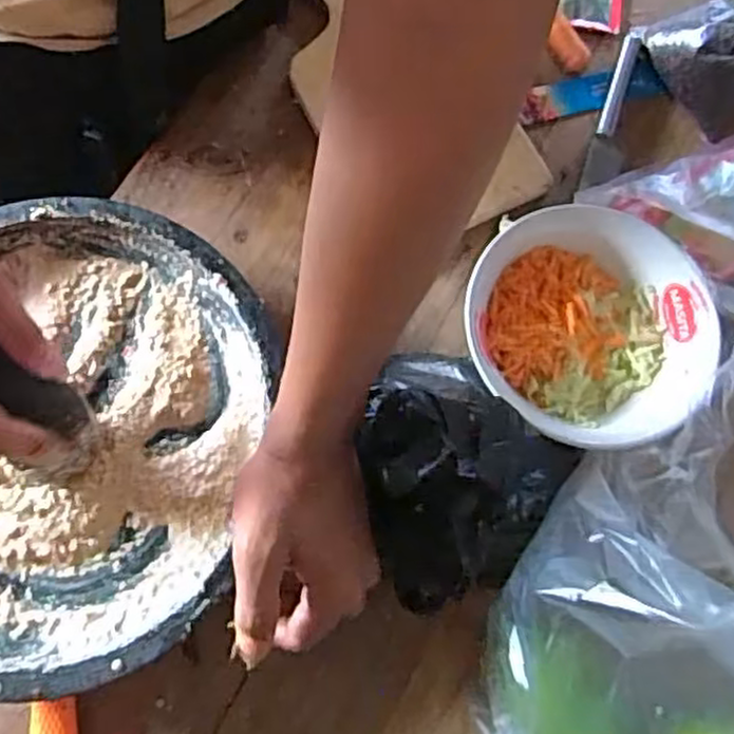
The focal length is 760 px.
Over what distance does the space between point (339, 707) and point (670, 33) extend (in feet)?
1.764

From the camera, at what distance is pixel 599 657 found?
0.399 m

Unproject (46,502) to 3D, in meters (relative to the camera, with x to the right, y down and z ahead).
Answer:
(-0.192, 0.078, 0.458)

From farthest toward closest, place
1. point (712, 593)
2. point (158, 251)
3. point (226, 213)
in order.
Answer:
point (226, 213) → point (158, 251) → point (712, 593)

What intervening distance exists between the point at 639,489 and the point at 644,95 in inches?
12.40

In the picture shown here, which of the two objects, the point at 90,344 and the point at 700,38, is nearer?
the point at 90,344

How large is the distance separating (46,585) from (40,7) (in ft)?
1.107

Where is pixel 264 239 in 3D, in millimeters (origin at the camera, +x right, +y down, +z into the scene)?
(-76, -97, 548)

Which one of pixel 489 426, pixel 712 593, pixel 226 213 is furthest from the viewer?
pixel 226 213

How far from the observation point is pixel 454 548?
1.473ft

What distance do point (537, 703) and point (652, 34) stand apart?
1.600ft

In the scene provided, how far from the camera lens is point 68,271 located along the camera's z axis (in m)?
0.492

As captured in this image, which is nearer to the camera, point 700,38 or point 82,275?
point 82,275

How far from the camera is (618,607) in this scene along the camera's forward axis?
37.8 cm

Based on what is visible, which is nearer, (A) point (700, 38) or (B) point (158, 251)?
(B) point (158, 251)

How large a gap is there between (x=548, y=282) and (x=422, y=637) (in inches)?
9.41

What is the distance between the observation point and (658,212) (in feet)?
1.756

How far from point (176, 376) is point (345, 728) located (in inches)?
9.21

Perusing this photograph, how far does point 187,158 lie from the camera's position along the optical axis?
553mm

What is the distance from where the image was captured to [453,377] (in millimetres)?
491

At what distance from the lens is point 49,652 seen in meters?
0.440

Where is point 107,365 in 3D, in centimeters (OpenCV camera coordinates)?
(-16.9, -0.3, 48.5)

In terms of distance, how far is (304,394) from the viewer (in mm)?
394
